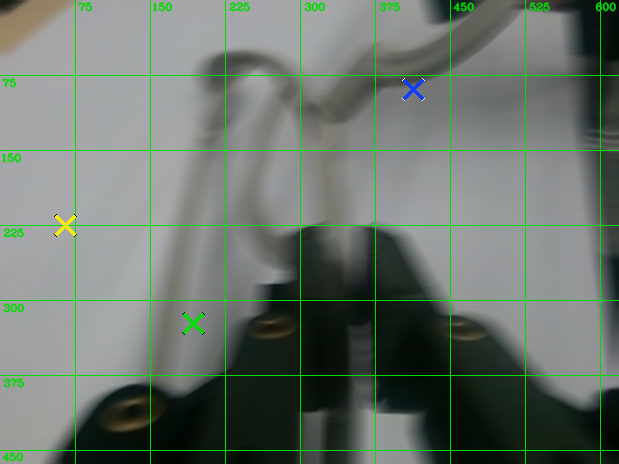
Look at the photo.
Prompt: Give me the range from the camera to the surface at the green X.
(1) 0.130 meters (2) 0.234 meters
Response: 2

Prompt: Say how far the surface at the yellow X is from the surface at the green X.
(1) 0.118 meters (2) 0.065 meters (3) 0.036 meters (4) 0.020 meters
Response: 1

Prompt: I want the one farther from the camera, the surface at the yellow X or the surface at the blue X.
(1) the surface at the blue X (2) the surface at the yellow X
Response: 1

